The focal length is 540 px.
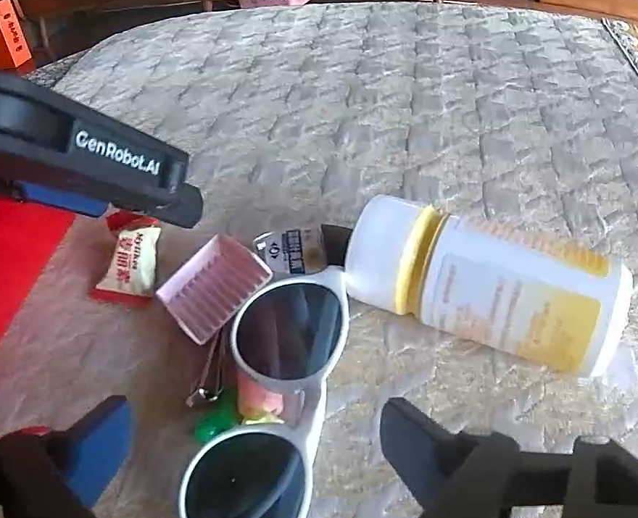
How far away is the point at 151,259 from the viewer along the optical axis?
0.252 metres

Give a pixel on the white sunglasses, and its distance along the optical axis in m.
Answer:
(248,492), 0.156 m

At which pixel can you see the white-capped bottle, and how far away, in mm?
(489, 287), 182 mm

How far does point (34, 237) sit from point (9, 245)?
1.8 cm

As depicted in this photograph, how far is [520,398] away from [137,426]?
0.491ft

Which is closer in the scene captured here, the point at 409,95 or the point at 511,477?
the point at 511,477

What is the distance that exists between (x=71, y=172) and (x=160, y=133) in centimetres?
24.0

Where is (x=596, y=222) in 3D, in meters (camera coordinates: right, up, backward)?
(0.143, 0.020, -0.252)

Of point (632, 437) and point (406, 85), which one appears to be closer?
point (632, 437)

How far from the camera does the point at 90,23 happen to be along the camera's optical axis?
206.2 centimetres

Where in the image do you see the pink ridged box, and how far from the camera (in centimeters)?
(214, 287), 22.8 centimeters

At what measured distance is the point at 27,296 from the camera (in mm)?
258

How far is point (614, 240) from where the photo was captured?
0.242 m

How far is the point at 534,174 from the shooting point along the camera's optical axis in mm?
283

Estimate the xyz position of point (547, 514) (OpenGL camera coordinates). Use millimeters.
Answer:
(74, -79, -146)

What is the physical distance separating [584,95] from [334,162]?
194mm

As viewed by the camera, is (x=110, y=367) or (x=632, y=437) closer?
(x=632, y=437)

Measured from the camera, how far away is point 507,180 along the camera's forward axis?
11.09 inches

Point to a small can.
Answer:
[300, 251]

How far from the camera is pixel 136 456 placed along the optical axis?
0.189m

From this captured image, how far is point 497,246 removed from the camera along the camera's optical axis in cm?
18.4
